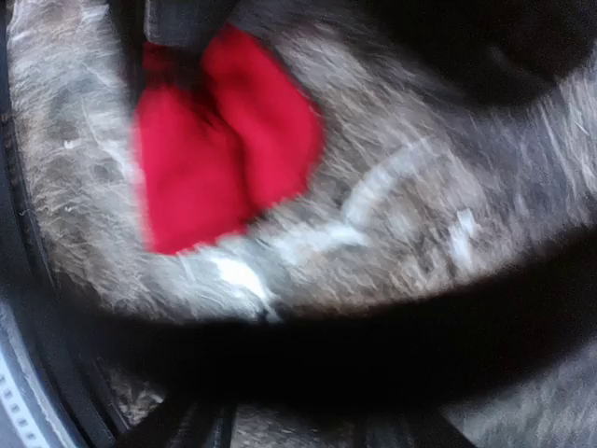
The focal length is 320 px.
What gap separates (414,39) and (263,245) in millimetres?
100

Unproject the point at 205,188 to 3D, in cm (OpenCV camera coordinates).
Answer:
(-2.6, -1.2, 9.8)

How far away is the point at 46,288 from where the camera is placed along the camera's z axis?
0.447ft

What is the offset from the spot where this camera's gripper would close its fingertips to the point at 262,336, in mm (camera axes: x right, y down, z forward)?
(-11, 11, 33)

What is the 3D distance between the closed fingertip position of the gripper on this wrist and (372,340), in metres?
0.02

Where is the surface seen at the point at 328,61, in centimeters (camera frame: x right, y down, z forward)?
(1.5, -6.3, 11.2)

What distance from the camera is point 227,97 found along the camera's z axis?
0.357 ft

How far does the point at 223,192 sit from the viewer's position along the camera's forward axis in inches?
3.92

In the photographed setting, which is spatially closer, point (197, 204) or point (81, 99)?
point (197, 204)

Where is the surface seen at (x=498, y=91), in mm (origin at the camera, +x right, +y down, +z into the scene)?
(82, -52, 99)

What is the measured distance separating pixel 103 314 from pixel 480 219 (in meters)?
0.16

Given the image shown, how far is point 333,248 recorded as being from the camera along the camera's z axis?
11.0cm

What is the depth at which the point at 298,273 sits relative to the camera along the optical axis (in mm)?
112

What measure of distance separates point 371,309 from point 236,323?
50mm

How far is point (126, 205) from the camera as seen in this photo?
126 millimetres

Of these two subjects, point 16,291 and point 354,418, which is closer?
point 354,418

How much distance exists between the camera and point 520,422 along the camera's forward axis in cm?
9.3

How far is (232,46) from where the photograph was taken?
0.11 meters

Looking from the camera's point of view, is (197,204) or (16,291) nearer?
(197,204)

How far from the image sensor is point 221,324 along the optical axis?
117 mm

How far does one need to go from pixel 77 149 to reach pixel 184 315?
9.8 centimetres

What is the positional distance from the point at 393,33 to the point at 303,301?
11.0 cm

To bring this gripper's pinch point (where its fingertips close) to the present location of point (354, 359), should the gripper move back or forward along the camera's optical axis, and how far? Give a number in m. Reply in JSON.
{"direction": "forward", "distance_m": 0.027}

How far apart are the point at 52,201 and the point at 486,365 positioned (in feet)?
0.70

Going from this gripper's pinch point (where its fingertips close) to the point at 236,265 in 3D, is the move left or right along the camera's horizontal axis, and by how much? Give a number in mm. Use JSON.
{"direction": "left", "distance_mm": 21}
